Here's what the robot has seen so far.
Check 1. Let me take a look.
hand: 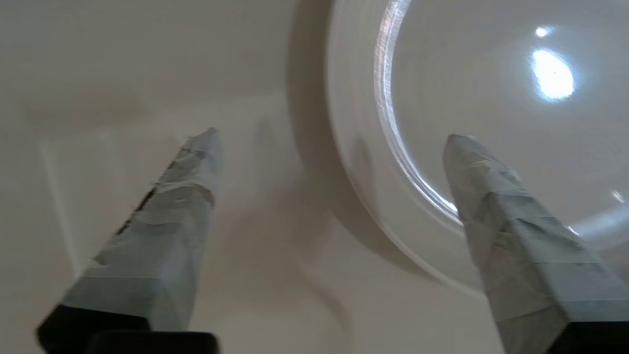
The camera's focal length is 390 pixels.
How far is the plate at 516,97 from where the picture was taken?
Looks like 6.9 inches.

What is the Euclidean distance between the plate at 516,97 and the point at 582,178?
Straight line: 2.0 inches.

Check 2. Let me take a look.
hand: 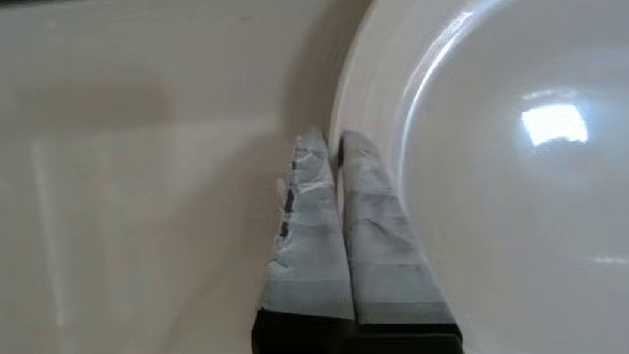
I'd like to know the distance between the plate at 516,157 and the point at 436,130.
1.6 inches

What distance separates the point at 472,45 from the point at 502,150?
My estimate is 2.0 inches.

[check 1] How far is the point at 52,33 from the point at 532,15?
Somewhere around 8.3 inches.

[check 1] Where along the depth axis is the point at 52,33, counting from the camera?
I'd estimate 6.5 inches.

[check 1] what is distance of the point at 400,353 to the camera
About 7.8 inches from the camera.

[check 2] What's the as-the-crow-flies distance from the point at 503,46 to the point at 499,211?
Roughly 2.9 inches in a straight line.

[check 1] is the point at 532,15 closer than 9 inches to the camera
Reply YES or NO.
YES

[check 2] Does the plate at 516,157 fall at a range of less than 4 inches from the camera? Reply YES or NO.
NO

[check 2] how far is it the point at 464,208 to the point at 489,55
I'd say 2.7 inches.

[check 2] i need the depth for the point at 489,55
I'd estimate 6.6 inches.

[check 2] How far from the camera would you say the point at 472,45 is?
Its depth is about 6.4 inches.

